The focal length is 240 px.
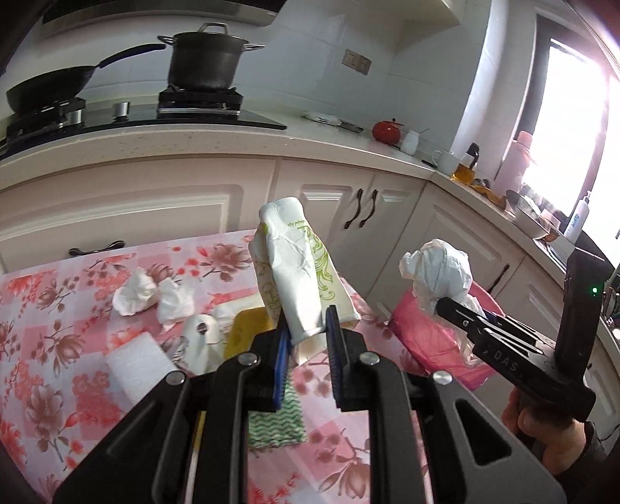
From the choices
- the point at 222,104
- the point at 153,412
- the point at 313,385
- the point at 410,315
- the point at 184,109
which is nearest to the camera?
the point at 153,412

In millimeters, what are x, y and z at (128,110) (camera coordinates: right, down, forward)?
(-337, -269, 286)

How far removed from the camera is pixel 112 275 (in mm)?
285

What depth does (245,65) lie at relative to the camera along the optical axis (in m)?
0.690

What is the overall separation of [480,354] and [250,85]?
3.409ft

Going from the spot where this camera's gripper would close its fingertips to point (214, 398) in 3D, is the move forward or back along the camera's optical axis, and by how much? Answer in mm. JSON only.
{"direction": "back", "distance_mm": 73}

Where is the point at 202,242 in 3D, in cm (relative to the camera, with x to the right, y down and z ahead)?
(-19.7, -2.4, 41.2)

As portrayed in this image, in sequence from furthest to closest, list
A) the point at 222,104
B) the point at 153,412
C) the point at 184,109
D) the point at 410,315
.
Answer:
the point at 222,104 > the point at 184,109 > the point at 410,315 > the point at 153,412

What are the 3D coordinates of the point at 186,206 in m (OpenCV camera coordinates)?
(-0.227, -0.091, 0.395)

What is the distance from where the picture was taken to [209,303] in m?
0.313

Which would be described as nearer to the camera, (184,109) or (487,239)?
(184,109)

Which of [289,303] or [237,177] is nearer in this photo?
[289,303]

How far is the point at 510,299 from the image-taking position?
0.560 m

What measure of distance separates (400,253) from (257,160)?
718 mm

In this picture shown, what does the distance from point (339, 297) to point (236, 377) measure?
0.088m

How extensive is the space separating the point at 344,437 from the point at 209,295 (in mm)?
263

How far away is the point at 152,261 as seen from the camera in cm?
33.7

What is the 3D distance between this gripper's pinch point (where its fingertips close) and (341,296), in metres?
0.027

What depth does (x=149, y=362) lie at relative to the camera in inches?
6.87

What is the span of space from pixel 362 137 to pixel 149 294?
0.915m

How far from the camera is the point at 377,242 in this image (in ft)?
2.809

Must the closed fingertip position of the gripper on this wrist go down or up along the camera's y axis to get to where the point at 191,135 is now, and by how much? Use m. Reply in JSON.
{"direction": "up", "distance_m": 0.215}

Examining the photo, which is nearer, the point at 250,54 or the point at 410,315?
the point at 410,315

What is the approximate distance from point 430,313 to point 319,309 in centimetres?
14.4

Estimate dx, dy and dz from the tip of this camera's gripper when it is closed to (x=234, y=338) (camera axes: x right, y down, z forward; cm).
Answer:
(-7.4, 4.9, 9.2)

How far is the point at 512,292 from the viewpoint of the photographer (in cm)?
55.6

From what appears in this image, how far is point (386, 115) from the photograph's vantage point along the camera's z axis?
1077 mm
